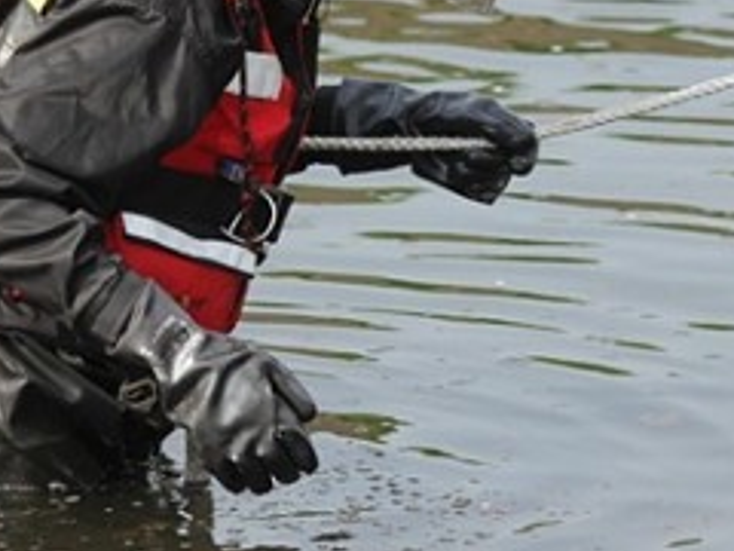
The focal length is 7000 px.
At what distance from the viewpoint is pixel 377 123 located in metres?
13.2

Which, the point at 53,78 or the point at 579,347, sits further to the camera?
the point at 579,347

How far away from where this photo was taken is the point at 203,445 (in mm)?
11470

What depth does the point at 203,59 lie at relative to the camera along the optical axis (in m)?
11.7

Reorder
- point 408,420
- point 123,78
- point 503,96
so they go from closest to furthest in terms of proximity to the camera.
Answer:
point 123,78, point 408,420, point 503,96

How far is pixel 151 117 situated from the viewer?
38.2ft

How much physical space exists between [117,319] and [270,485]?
374mm

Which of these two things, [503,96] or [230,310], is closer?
[230,310]

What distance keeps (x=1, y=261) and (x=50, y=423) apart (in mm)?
818

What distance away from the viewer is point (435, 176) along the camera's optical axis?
522 inches

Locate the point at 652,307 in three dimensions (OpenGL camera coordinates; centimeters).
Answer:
(63, -7, -1536)

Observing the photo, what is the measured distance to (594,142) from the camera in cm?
1770

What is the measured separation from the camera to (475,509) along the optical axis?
42.9 ft

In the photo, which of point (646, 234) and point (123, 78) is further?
point (646, 234)

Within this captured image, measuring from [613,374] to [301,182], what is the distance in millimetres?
2930

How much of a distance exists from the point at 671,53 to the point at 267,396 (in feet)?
24.9

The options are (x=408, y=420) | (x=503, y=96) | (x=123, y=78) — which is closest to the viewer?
(x=123, y=78)

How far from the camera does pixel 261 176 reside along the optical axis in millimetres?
12281

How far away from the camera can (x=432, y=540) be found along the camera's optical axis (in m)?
12.8

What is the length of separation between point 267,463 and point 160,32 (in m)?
0.77

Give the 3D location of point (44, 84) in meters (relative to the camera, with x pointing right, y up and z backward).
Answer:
(-0.54, 0.32, -11.64)

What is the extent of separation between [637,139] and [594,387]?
341 centimetres

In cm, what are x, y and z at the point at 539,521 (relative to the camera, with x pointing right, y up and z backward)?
(32, -45, -1296)
